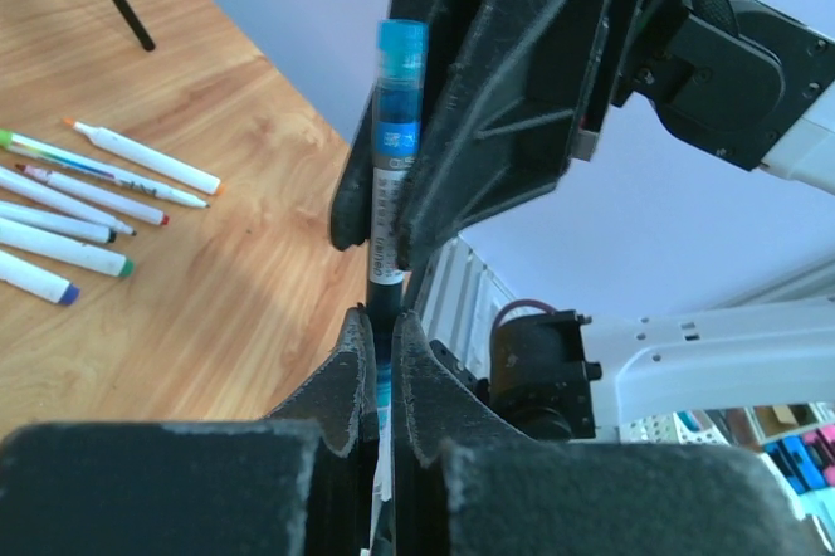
fingertips to the green cap at pixel <3, 135>: 27.2 centimeters.
